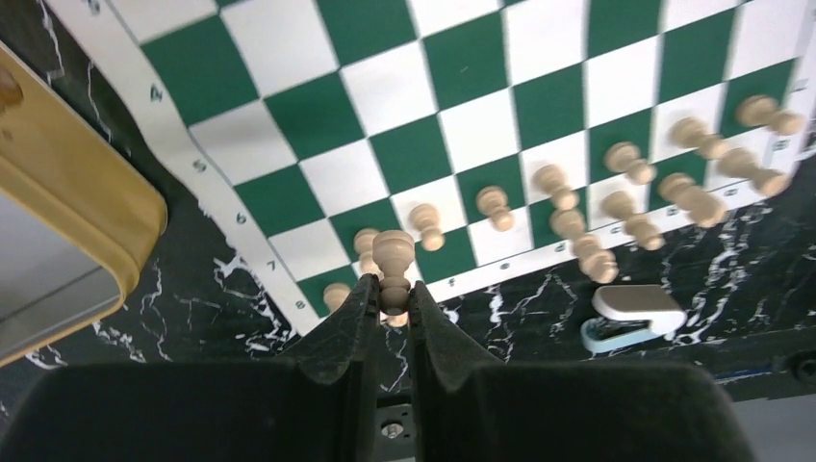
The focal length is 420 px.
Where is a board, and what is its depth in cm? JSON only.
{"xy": [332, 113], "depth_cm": 19.6}
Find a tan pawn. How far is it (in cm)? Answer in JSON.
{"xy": [757, 111], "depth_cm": 21.8}
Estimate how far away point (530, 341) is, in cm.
33.2
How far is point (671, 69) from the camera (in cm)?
20.5
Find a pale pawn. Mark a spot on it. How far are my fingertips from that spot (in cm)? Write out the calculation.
Where the fingertips would meet: pixel (393, 284), depth ≈ 14.9 cm
Pale pawn: pixel (689, 135), depth ≈ 22.2 cm
Forward = object depth − fingertip depth = 22.2 − 14.9 = 7.3 cm
Right of the fingertips ≈ 15.8 cm
Down from the fingertips ≈ -7.2 cm
Total distance = √(forward² + right² + down²) = √(7.3² + 15.8² + (-7.2)²) = 18.8 cm
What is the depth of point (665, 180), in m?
0.246
